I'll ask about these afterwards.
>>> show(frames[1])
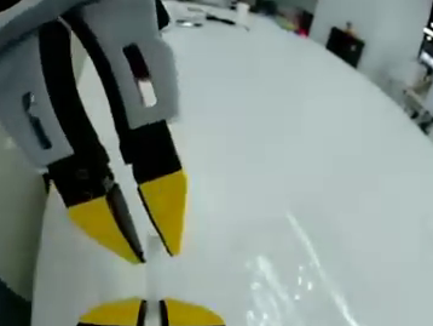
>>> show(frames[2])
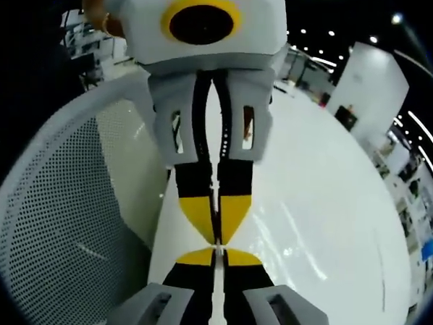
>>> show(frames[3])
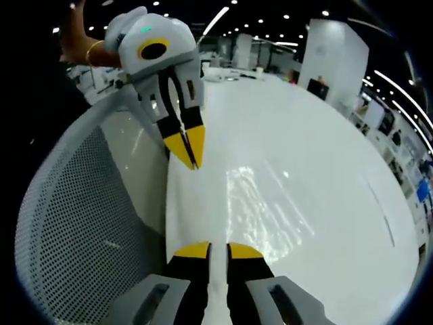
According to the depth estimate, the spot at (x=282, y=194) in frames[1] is 29.3 centimetres from the camera.
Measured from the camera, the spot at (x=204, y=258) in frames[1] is 20.8 centimetres away.
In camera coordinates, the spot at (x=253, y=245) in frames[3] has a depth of 17.2 centimetres.
